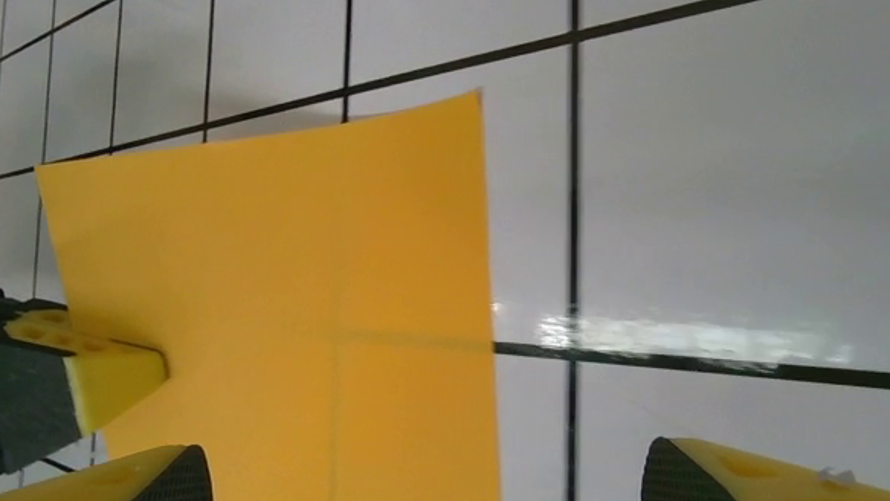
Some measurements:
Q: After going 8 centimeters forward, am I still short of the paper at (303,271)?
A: yep
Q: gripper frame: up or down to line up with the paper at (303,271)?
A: down
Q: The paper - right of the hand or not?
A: nope
